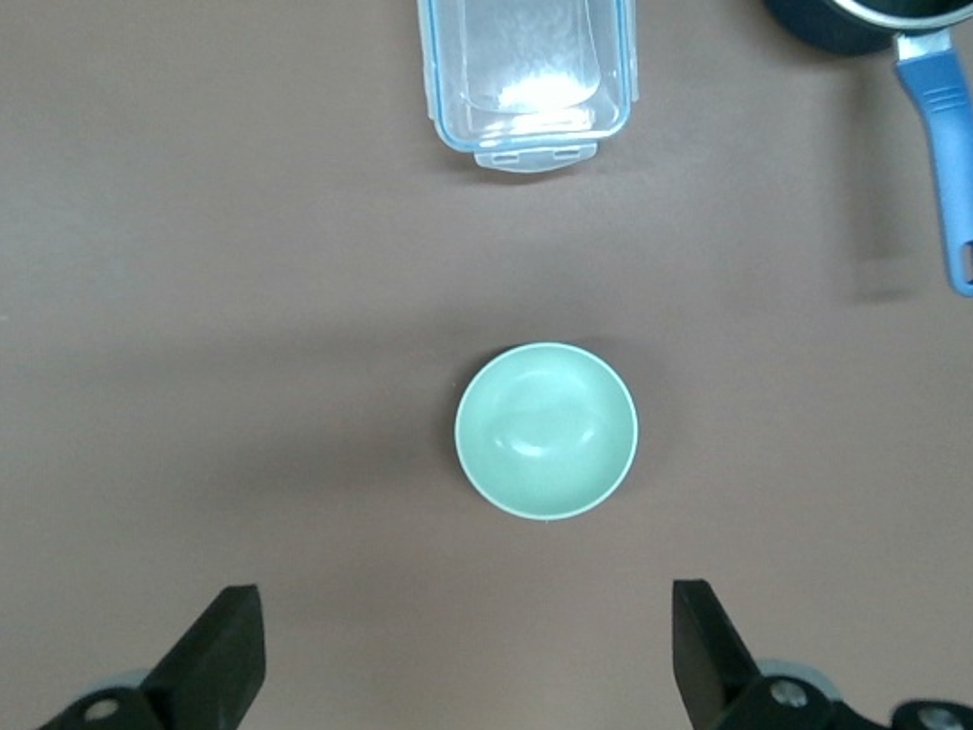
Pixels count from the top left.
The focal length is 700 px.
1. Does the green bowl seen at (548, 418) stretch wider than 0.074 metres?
yes
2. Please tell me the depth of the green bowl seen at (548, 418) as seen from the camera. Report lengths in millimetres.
The depth is 560 millimetres.
